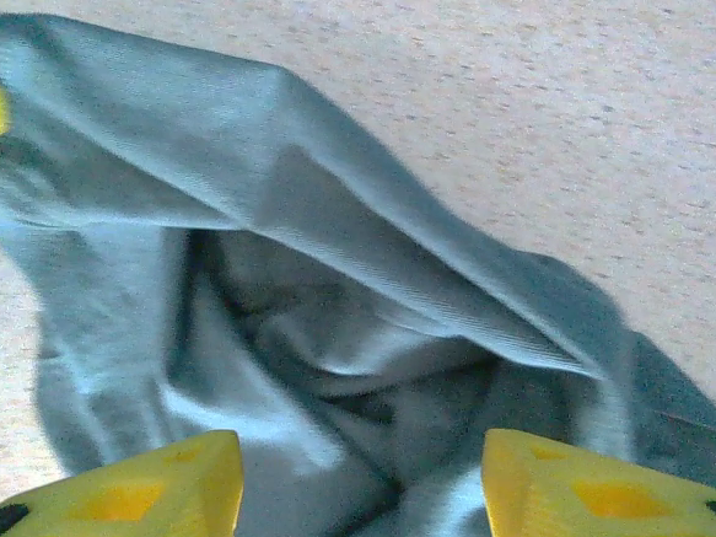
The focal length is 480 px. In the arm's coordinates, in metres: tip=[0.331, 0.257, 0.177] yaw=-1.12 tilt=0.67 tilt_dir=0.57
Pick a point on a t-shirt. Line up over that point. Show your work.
T-shirt: at (365, 344)
Where the gripper would land: (384, 416)
Gap right in the image ≈ -0.006 m
Gap up in the image ≈ 0.026 m
Image right, in the arm's axes = (cos(yaw), sin(yaw)) = (cos(-1.12), sin(-1.12)) = (0.436, -0.900)
Image up, in the arm's axes = (-sin(yaw), cos(yaw)) = (0.900, 0.436)
Move = gap right × image right + gap up × image up = -0.006 × (0.436, -0.900) + 0.026 × (0.900, 0.436) = (0.021, 0.017) m
Target = tip + move = (0.331, 0.257) + (0.021, 0.017) = (0.352, 0.274) m
Distance to move = √(0.021² + 0.017²) = 0.027 m
Already lined up (within 0.02 m)? 0.027 ≥ 0.02, so no
